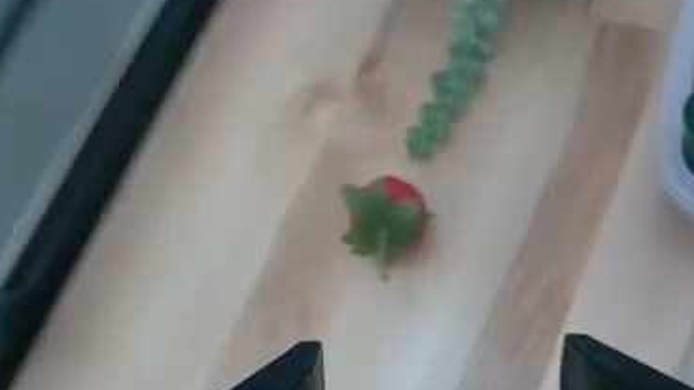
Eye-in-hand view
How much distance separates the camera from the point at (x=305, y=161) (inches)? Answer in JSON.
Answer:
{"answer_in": 11.6}
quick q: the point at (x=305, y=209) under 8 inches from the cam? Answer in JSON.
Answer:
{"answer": false}
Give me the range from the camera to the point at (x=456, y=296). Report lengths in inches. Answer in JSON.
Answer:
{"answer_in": 9.7}
